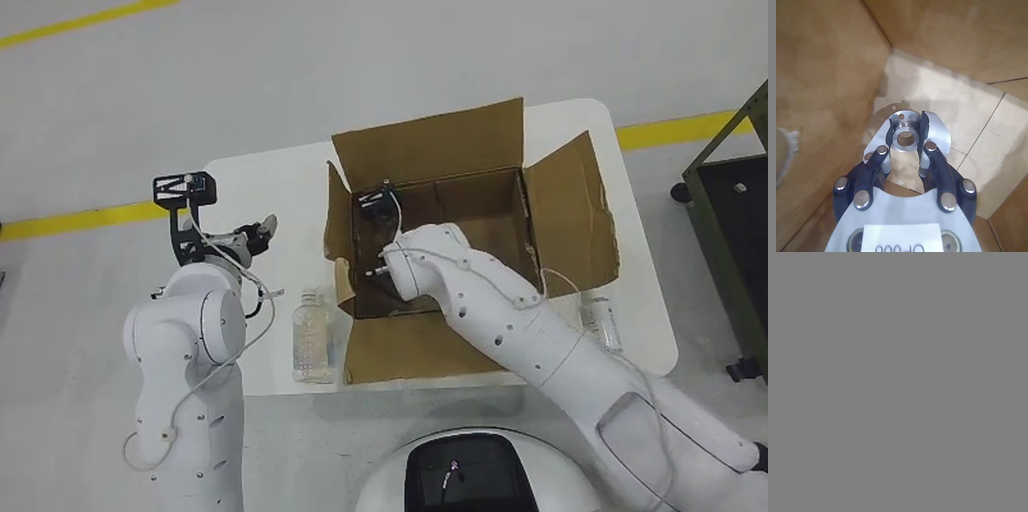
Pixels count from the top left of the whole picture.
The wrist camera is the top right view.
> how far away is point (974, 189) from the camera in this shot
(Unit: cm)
7 centimetres
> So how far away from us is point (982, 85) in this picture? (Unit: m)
0.15 metres
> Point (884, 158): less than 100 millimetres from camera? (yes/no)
Yes
